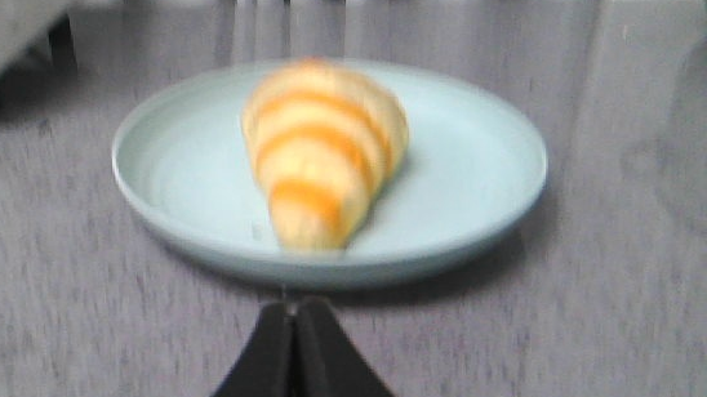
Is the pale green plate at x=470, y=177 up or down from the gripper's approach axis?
down
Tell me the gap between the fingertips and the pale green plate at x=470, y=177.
about 8.7 inches
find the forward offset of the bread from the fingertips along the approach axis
about 6.7 inches
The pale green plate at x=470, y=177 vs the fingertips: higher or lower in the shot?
higher
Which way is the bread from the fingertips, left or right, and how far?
right 0.5 inches
